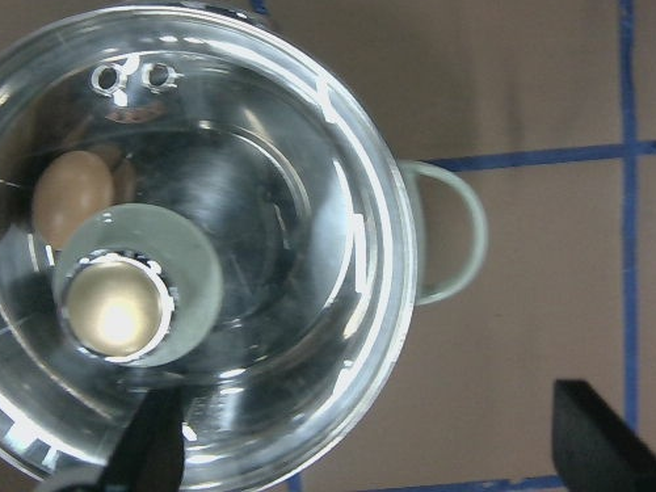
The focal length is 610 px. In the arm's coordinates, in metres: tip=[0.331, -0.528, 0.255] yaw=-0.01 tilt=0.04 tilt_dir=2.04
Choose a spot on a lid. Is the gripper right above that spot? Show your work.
Lid: pixel (260, 127)
Where the gripper would land: (346, 256)
Gap right in the picture ≈ -0.050 m
Gap up in the picture ≈ 0.077 m
Picture right, in the arm's axes = (cos(yaw), sin(yaw)) = (cos(-0.01), sin(-0.01)) = (1.000, -0.010)
Picture up, in the arm's axes = (-sin(yaw), cos(yaw)) = (0.010, 1.000)
Move = gap right × picture right + gap up × picture up = -0.050 × (1.000, -0.010) + 0.077 × (0.010, 1.000) = (-0.049, 0.077) m
New position = tip + move = (0.331, -0.528) + (-0.049, 0.077) = (0.282, -0.451) m
Length of the move = √((-0.049)² + 0.077²) = 0.091 m
Lined up (within 0.02 m)? 0.091 ≥ 0.02, so no
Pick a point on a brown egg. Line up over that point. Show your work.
Brown egg: pixel (74, 189)
Where the gripper would land: (346, 256)
Gap right in the picture ≈ -0.153 m
Gap up in the picture ≈ 0.043 m
Picture right, in the arm's axes = (cos(yaw), sin(yaw)) = (cos(-0.01), sin(-0.01)) = (1.000, -0.010)
Picture up, in the arm's axes = (-sin(yaw), cos(yaw)) = (0.010, 1.000)
Move = gap right × picture right + gap up × picture up = -0.153 × (1.000, -0.010) + 0.043 × (0.010, 1.000) = (-0.153, 0.045) m
New position = tip + move = (0.331, -0.528) + (-0.153, 0.045) = (0.178, -0.483) m
Length of the move = √((-0.153)² + 0.045²) = 0.159 m
Already lined up (within 0.02 m)? 0.159 ≥ 0.02, so no
